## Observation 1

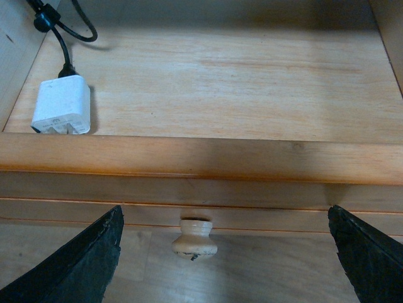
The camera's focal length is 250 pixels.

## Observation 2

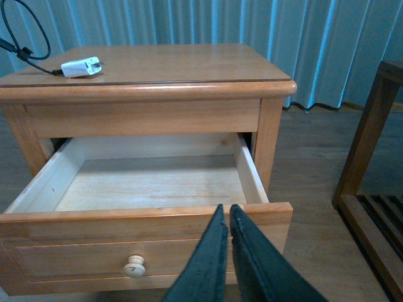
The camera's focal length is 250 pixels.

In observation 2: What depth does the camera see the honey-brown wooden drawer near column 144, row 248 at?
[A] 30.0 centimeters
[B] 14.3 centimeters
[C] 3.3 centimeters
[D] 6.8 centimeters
[A] 30.0 centimeters

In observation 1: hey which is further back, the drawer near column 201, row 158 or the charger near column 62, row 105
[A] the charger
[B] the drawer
[A] the charger

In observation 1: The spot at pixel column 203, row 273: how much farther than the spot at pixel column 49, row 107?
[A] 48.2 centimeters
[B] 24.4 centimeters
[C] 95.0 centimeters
[B] 24.4 centimeters

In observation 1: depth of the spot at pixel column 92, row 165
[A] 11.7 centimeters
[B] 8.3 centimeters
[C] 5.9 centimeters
[B] 8.3 centimeters

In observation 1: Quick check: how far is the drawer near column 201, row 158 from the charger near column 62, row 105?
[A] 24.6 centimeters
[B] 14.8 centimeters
[B] 14.8 centimeters

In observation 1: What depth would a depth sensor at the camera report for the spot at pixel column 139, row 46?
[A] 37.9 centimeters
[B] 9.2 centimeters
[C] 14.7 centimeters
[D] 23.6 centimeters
[D] 23.6 centimeters

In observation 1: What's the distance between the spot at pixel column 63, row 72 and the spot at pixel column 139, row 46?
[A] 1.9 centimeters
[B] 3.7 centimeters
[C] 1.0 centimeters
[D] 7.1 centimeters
[D] 7.1 centimeters

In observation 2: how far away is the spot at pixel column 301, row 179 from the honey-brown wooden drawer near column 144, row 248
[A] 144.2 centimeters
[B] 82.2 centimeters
[B] 82.2 centimeters

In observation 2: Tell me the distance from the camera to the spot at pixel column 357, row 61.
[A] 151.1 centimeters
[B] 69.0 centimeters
[A] 151.1 centimeters

